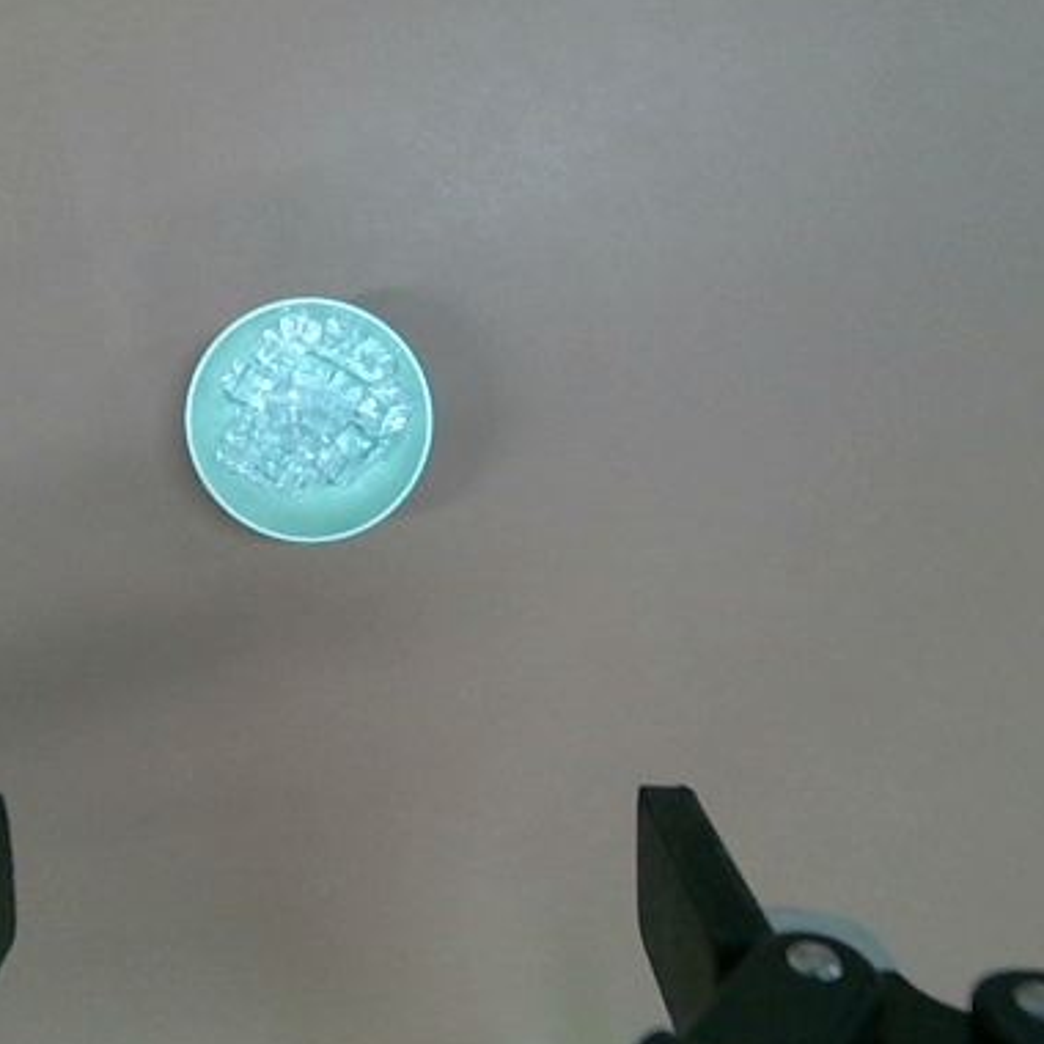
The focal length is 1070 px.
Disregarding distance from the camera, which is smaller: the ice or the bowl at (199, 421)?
the ice
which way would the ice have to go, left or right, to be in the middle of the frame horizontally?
right
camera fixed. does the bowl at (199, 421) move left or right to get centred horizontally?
right
